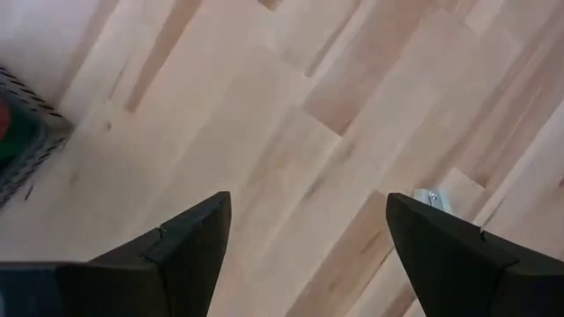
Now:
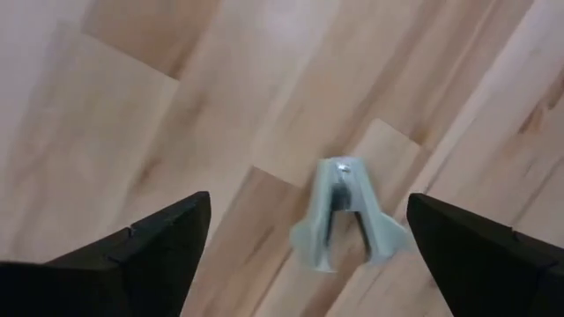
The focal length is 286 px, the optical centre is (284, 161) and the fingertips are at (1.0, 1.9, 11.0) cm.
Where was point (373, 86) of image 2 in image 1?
[453, 147]
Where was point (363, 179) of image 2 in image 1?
[445, 205]
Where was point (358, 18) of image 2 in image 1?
[446, 107]
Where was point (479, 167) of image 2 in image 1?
[529, 208]
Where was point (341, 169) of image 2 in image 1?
[431, 196]
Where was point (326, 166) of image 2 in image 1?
[421, 194]
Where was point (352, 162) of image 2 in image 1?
[437, 193]
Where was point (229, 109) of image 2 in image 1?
[366, 154]
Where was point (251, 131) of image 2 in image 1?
[376, 168]
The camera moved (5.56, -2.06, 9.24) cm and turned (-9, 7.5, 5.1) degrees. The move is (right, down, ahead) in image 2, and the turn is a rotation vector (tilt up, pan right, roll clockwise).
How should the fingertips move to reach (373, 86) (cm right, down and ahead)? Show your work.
Same point in image 1: (453, 147)
Lens distortion: small, but the shift is too small to rely on once the turn is undone
Estimated depth ≈ 13.8 cm
Right of the camera = (x - centre x) × depth / focal length = (373 - 284) × 13.8 / 286 = 4.3 cm
Down from the camera = (y - centre y) × depth / focal length = (86 - 161) × 13.8 / 286 = -3.6 cm
From the fingertips = (right, down, depth) - fingertips = (4.3, -3.6, 13.8) - (1.0, 1.9, 11.0) = (3.3, -5.5, 2.8) cm
Would closing now pinch that exact spot? no
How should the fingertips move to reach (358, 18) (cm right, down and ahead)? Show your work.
Same point in image 1: (446, 107)
Lens distortion: small
With the camera's turn undone = (446, 107) rotated by (9, -7.5, -5.1) degrees = (399, 51)
Parallax in x = 399 - 358 = 41 px
Pixels from centre = 399 - 284 = 115 px
Depth = (focal length × move right - pixels from centre × move ahead) / parallax = (286 × 5.56 - 115 × 9.24) / 41 = (1590.16 - 1062.6) / 41 = 527.56 / 41 = 12.9 cm
Right of the camera = (x - centre x) × depth / focal length = (358 - 284) × 12.9 / 286 = 3.3 cm
Down from the camera = (y - centre y) × depth / focal length = (18 - 161) × 12.9 / 286 = -6.5 cm
From the fingertips = (right, down, depth) - fingertips = (3.3, -6.5, 12.9) - (1.0, 1.9, 11.0) = (2.3, -8.4, 1.9) cm
Would closing now pinch that exact spot? no
